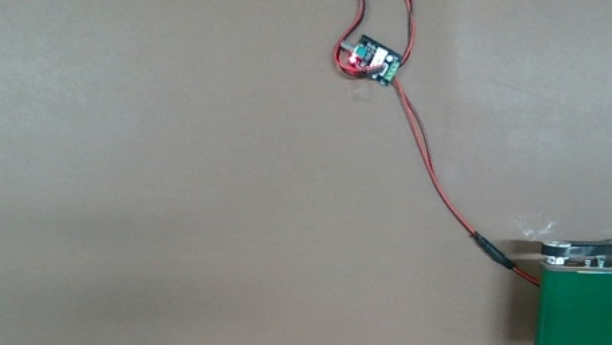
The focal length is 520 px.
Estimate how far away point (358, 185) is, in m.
0.569
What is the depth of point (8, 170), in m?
0.559
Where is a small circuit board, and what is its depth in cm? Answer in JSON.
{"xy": [370, 54], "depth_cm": 54.0}
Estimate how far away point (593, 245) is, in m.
0.535
